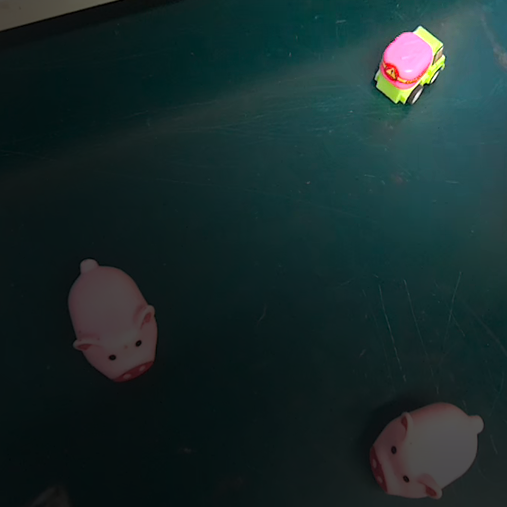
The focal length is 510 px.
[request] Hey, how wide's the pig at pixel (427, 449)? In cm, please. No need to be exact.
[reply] ~5 cm
